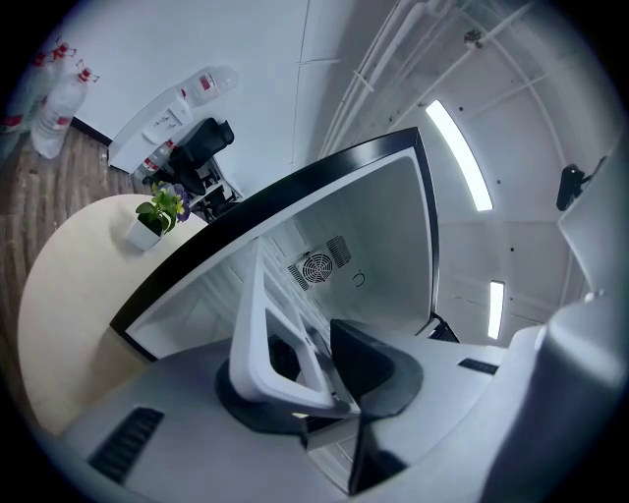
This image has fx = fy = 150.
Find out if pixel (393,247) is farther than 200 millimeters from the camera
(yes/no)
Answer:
Yes.
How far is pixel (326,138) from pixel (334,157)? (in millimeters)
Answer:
3364 millimeters.
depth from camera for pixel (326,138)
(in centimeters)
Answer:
259.8 centimeters.
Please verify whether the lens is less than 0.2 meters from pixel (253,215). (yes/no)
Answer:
Yes.
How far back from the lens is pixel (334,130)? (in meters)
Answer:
2.248 meters.
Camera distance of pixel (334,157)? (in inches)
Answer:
4.4 inches.
